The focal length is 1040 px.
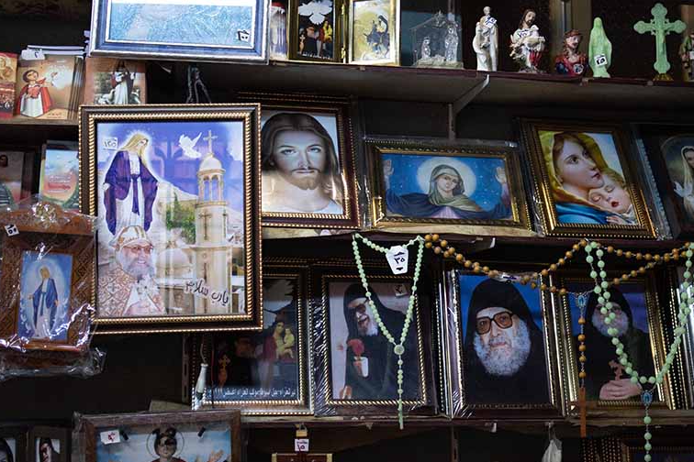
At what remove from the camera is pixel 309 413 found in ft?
10.5

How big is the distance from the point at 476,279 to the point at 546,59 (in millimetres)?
903

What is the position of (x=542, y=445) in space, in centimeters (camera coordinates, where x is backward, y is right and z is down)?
(-363, 69, 76)

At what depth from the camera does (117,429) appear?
3.02 meters

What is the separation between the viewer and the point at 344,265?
3.41m

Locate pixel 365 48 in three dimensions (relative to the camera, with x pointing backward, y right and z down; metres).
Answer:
(-3.40, 0.06, -0.60)

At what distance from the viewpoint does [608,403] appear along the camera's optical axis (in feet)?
11.1

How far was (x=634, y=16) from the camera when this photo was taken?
3.86 m

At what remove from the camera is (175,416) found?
3.03m

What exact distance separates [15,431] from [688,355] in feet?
7.08

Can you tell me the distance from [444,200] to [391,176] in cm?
19

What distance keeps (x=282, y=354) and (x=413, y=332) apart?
433mm

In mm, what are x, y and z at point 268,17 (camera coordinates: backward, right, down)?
(-3173, -238, -650)

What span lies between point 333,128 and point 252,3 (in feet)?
1.70

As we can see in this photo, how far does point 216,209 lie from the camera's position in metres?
3.14

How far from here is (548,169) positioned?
3.56 m

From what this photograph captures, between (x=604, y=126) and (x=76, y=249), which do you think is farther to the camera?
(x=604, y=126)

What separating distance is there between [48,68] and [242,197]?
74cm

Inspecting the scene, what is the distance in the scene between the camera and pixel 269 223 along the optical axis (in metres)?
3.25
